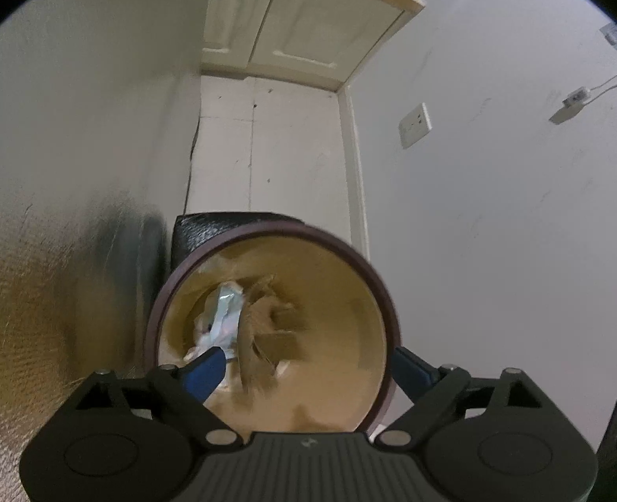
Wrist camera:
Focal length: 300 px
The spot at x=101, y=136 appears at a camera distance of 18 centimetres.
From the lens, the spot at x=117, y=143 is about 21 centimetres away.
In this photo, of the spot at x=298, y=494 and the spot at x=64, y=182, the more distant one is the spot at x=64, y=182.
